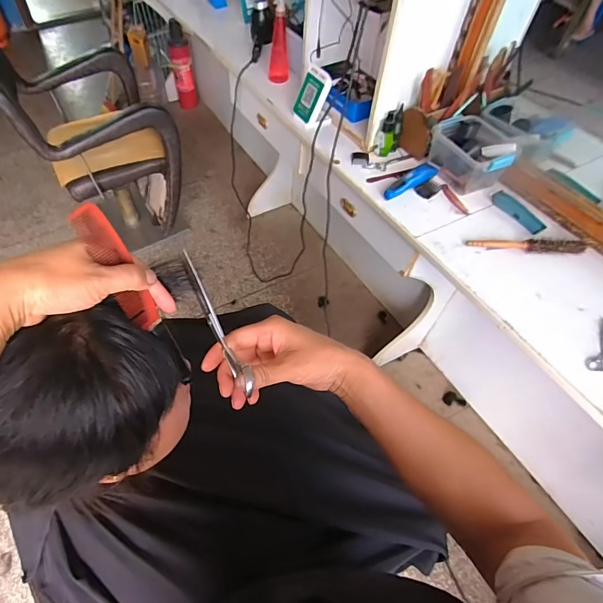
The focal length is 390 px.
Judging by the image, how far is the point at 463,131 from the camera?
3.735ft

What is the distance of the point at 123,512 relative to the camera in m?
0.386

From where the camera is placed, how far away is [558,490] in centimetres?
130.2

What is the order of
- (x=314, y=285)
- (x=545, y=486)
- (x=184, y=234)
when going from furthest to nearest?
(x=184, y=234) → (x=314, y=285) → (x=545, y=486)

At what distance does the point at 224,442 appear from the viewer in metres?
0.493

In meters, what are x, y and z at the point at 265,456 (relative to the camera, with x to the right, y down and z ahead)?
(-0.054, 0.225, 0.526)

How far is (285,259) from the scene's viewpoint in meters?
1.896

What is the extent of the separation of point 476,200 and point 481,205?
0.020 meters

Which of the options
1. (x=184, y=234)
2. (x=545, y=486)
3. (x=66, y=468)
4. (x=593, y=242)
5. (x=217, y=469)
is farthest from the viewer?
(x=184, y=234)

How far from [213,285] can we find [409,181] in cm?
113.3

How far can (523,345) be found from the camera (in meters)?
0.833

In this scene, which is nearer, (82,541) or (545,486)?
(82,541)

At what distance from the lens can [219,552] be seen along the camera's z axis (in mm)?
412

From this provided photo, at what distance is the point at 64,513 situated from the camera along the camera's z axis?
1.252ft

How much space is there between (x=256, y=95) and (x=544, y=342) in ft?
4.082

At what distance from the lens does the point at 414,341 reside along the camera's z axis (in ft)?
5.390

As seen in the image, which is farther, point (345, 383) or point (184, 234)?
point (184, 234)

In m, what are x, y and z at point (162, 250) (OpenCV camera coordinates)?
(-0.746, -0.255, 2.002)

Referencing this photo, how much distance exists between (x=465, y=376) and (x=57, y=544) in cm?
141.8

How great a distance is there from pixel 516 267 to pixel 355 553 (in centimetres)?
70.9

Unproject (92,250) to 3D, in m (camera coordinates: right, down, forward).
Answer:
(-0.152, -0.035, 0.267)

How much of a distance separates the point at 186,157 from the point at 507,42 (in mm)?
1651

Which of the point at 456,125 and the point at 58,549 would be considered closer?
the point at 58,549
